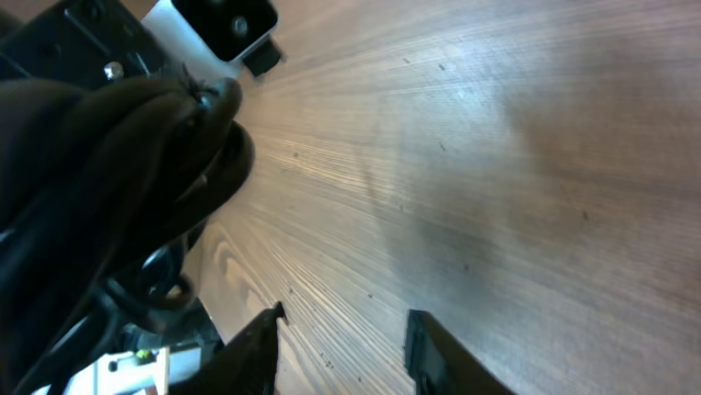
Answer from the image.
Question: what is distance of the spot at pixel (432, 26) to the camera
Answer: 29.4 cm

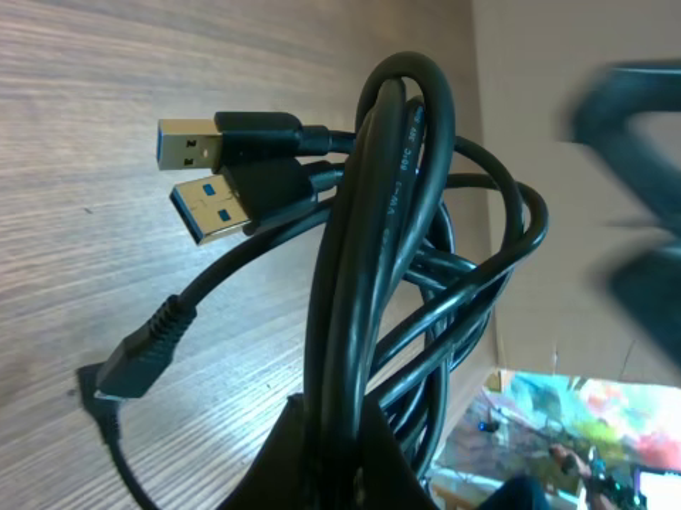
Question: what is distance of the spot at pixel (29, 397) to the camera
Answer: 24.8 cm

